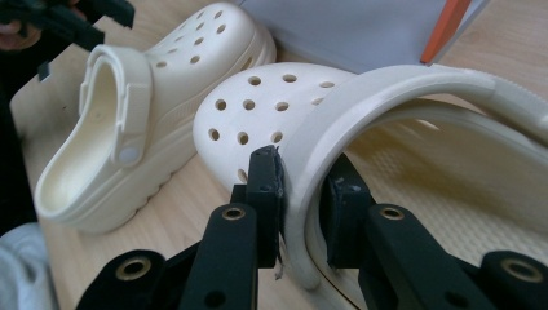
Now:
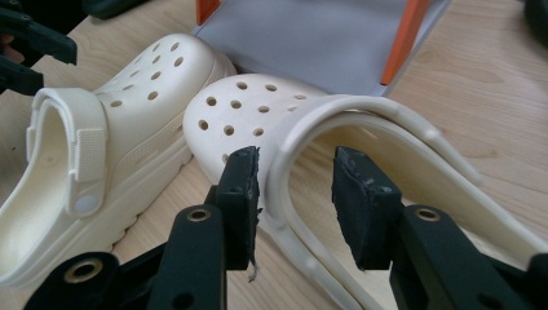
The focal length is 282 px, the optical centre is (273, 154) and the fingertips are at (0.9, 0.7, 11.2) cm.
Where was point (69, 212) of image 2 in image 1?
[113, 161]
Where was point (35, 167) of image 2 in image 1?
[86, 119]
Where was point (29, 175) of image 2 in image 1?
[80, 126]
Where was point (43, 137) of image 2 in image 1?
[94, 92]
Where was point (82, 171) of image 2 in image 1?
[128, 123]
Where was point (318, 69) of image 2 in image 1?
[356, 45]
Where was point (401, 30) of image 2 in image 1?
[447, 8]
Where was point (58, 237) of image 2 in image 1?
[103, 182]
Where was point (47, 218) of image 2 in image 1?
[93, 167]
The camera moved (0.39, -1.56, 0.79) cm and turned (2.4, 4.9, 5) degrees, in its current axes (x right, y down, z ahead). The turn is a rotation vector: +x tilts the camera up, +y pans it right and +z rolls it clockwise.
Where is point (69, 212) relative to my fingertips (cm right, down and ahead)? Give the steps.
In image 1: (113, 161)
Lens distortion: small
With the camera's turn undone = (113, 161) rotated by (-2.4, -4.9, -5) degrees = (81, 189)
Shift in y = 189 − 212 = -23 px
Pixels from centre = 189 − 154 = 35 px
Depth = (focal length × move down − pixels from centre × move ahead) ÷ shift = (282 × (-1.56) − 35 × 0.79) ÷ (-23) = (-439.92 − 27.65) ÷ (-23) = -467.57 ÷ (-23) = 20.3 cm
Right of the camera ≈ -14.9 cm
Down from the camera ≈ 4.2 cm
Offset = (right, down, depth) − fingertips = (-14.9, 4.2, 20.3) − (0.9, 0.7, 11.2) = (-15.8, 3.5, 9.1) cm
Between the fingers? no
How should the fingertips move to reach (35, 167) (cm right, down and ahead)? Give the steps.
In image 1: (86, 119)
Lens distortion: small
With the camera's turn undone = (86, 119) rotated by (-2.4, -4.9, -5) degrees = (48, 148)
Shift in y = 148 − 167 = -19 px
Pixels from centre = 148 − 154 = -6 px
Depth = (focal length × move down − pixels from centre × move ahead) ÷ shift = (282 × (-1.56) − (-6) × 0.79) ÷ (-19) = (-439.92 − (-4.74)) ÷ (-19) = -435.18 ÷ (-19) = 22.9 cm
Right of the camera ≈ -19.5 cm
Down from the camera ≈ 1.0 cm
Offset = (right, down, depth) − fingertips = (-19.5, 1.0, 22.9) − (0.9, 0.7, 11.2) = (-20.4, 0.3, 11.7) cm
Between the fingers? no
